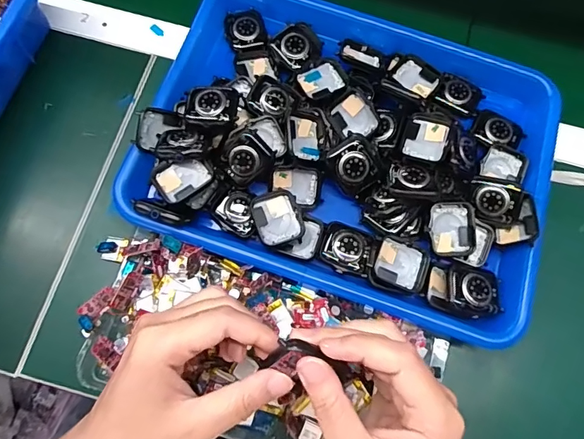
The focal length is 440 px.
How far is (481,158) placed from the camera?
1.235 feet

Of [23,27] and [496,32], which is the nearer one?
[23,27]

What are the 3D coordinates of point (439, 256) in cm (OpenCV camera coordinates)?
(11.5, 2.8, 35.1)

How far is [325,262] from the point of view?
350 millimetres

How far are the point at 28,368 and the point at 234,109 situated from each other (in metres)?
0.260

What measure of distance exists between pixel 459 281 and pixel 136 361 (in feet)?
0.763

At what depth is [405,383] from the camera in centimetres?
22.9

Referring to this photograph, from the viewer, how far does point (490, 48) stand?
0.961 metres

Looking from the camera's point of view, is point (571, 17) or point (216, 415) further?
point (571, 17)

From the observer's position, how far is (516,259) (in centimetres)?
34.9

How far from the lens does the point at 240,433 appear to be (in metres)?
0.337

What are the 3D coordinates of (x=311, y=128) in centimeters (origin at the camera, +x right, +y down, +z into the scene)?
(1.6, -7.7, 36.6)

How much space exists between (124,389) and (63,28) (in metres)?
0.354

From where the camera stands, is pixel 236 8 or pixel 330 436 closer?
pixel 330 436

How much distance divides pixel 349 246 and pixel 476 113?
17.1 centimetres

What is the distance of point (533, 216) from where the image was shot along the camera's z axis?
346 millimetres

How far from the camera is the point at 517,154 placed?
1.246 feet

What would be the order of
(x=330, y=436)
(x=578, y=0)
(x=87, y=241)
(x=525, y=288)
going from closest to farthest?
(x=330, y=436), (x=525, y=288), (x=87, y=241), (x=578, y=0)

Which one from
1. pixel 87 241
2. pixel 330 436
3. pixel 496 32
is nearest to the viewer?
pixel 330 436

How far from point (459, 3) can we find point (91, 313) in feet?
3.171

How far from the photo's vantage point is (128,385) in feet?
0.761

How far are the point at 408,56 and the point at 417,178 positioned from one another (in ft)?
0.410

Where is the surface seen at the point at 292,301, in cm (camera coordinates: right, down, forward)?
(0.0, 6.1, 34.3)
